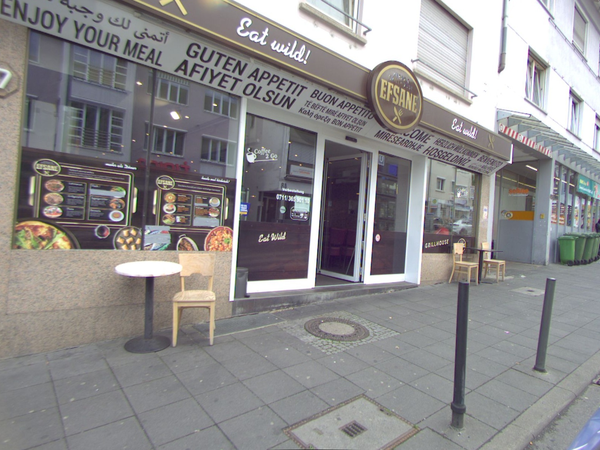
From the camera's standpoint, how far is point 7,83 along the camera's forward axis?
3201mm

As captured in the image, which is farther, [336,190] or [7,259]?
[336,190]

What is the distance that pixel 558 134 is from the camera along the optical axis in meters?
11.9

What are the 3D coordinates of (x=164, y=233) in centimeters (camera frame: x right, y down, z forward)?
(-147, 8, 413)

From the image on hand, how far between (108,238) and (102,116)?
375 centimetres

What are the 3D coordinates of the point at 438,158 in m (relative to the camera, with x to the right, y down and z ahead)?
(2.91, -1.34, 7.66)

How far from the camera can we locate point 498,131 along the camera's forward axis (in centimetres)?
903

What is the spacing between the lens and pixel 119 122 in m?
6.86

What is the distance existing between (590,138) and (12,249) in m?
17.9

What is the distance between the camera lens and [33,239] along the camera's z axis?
344 cm

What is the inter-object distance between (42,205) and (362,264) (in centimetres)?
483

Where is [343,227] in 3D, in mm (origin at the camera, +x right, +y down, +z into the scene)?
(989, 52, 8336)

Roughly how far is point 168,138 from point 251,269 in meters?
4.24

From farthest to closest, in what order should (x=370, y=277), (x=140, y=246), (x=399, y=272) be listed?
(x=399, y=272), (x=370, y=277), (x=140, y=246)

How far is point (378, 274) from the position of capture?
686cm

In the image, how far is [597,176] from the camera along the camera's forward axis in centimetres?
1498

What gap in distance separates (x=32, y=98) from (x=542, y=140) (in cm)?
1227

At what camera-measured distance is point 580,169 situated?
44.3 ft

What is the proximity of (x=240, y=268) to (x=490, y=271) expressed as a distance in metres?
7.02

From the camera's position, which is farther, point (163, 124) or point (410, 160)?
point (410, 160)

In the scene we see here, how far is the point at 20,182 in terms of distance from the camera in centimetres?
334

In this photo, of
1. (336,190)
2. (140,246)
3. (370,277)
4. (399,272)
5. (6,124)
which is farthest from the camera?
(336,190)

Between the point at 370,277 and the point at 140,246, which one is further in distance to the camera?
the point at 370,277
